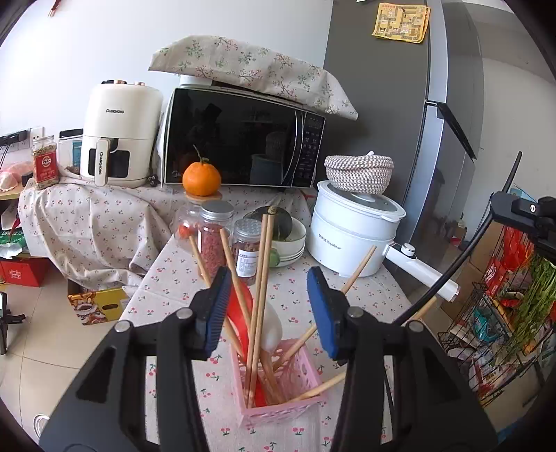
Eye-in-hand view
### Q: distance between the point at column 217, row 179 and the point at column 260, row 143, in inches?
Just about 7 inches.

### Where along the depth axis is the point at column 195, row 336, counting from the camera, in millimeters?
About 67 millimeters from the camera.

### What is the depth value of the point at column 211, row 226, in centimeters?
Looks like 34 centimeters.

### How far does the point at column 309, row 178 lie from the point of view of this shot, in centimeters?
Close to 67 centimeters.

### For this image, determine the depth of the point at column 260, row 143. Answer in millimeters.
It's about 553 millimeters away.

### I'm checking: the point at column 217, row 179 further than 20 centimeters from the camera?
Yes.

